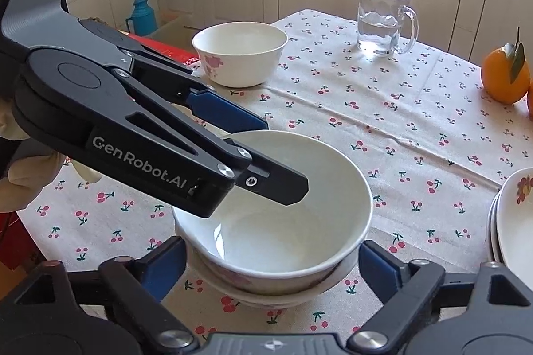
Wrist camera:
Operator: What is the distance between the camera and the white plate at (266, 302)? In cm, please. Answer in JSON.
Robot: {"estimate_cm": 13.6}
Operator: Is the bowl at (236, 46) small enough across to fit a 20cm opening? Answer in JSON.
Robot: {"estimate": true}
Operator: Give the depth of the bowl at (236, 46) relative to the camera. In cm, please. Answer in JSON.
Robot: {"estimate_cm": 40.5}
